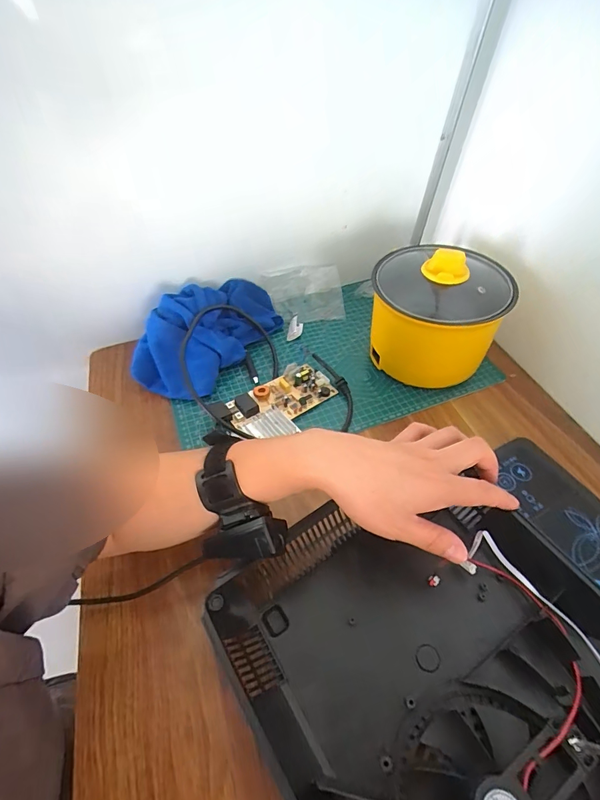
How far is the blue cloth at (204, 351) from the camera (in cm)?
55.6
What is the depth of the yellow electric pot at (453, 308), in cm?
51.8
